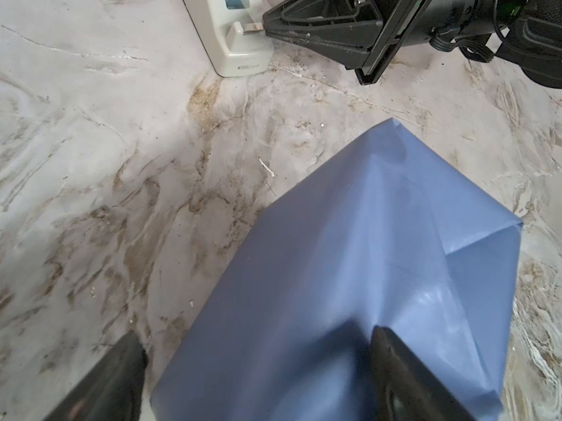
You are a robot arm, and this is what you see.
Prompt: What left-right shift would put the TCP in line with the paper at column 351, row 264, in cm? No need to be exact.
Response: 3 cm to the right

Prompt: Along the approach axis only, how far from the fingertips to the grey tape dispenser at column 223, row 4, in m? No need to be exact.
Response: 0.23 m

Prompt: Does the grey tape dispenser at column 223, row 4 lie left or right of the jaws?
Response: left

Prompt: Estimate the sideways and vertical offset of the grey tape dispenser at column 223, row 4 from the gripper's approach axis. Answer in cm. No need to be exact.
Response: 3 cm to the left, 8 cm up

